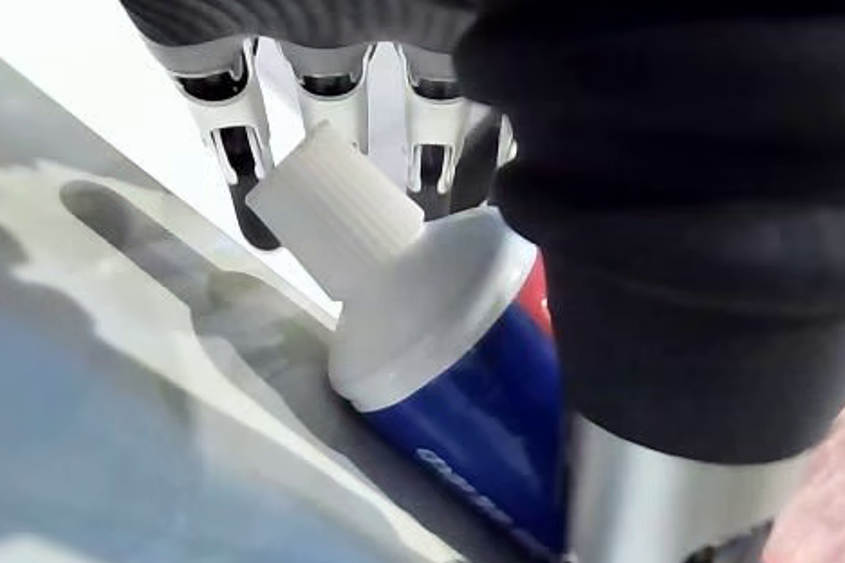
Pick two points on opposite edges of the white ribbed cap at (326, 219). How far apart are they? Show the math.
True size ≈ 2.0 cm
Edges: (293, 252), (378, 171)
Size in the image = √((378 - 293)² + (252 - 171)²) = 117 px
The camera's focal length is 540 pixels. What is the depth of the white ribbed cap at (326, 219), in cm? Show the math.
Distance from the camera = focal length · true size / size in the image = 540 · 2.0 / 117 = 9.2 cm
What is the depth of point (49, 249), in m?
0.070
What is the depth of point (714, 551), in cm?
8.1
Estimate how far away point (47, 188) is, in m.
0.082
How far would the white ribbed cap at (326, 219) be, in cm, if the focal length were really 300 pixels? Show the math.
Distance from the camera = focal length · true size / size in the image = 300 · 2.0 / 117 = 5.1 cm
